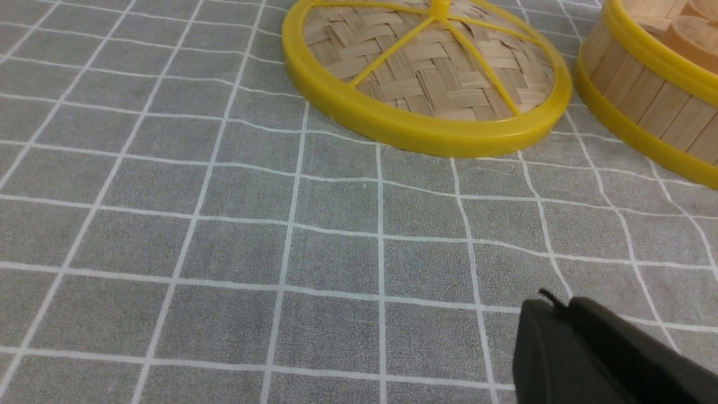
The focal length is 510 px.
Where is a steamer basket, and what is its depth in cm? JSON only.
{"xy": [437, 76], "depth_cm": 34.0}
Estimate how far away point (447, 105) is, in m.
0.33
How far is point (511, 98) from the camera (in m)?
0.35
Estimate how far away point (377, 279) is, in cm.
25.0
